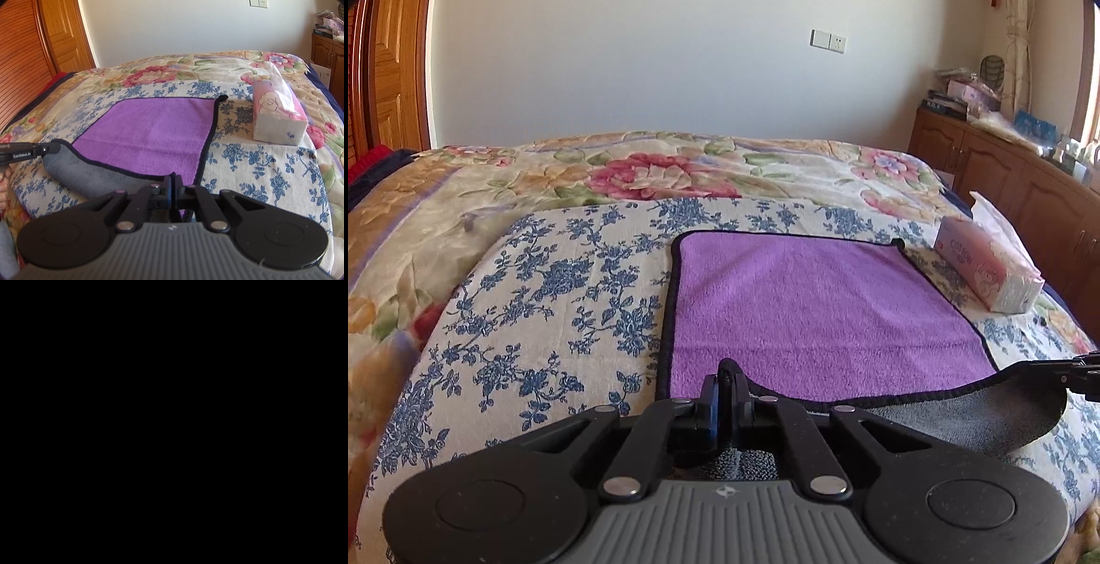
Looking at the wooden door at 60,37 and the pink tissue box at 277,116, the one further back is the wooden door.
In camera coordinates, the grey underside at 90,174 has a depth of 206 mm.
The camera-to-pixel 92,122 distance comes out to 358 mm.
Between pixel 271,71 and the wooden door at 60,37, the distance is 1796 mm.
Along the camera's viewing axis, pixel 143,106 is 363 mm out.
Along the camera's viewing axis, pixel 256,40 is 1065 mm out.
